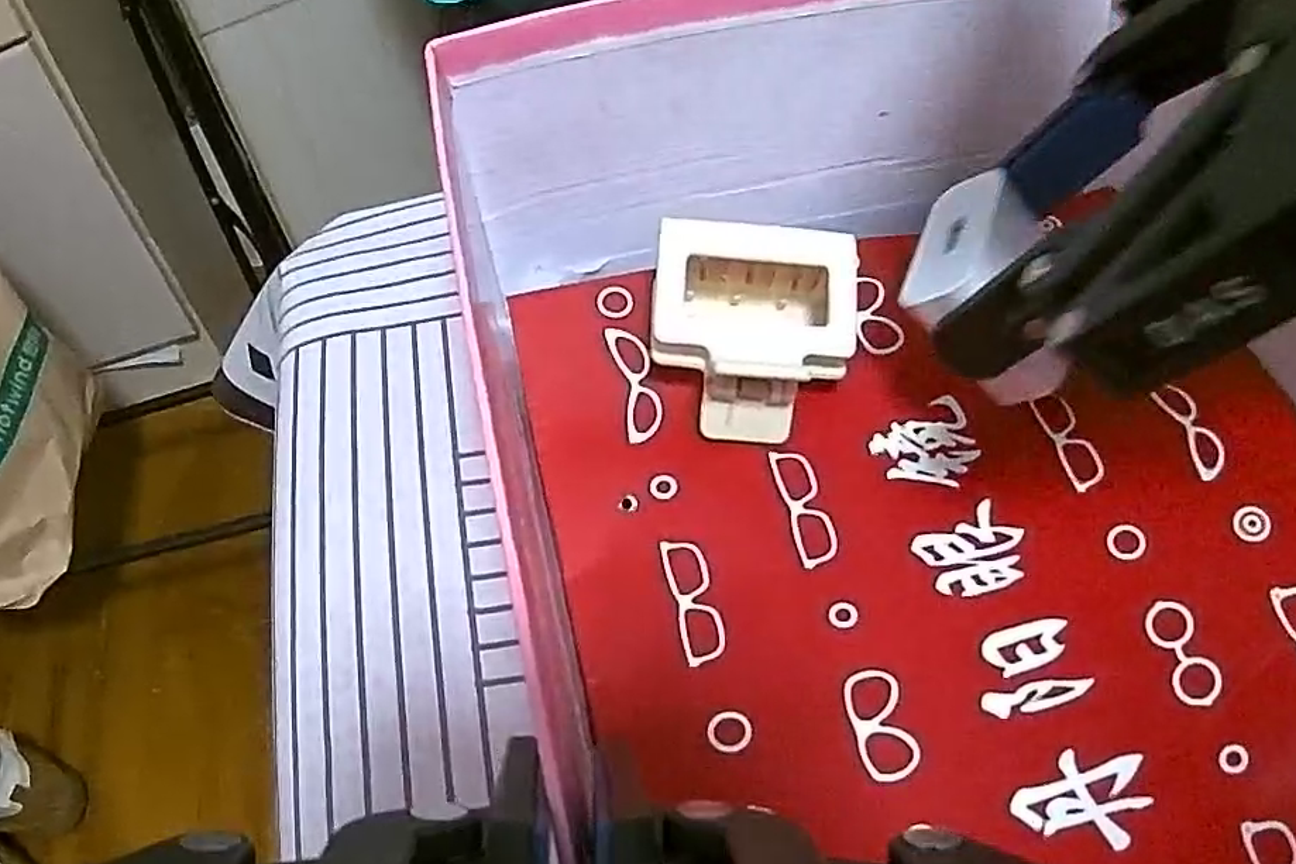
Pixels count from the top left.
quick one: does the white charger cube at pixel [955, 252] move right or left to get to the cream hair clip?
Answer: left
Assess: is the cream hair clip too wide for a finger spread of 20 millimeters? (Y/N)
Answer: Y
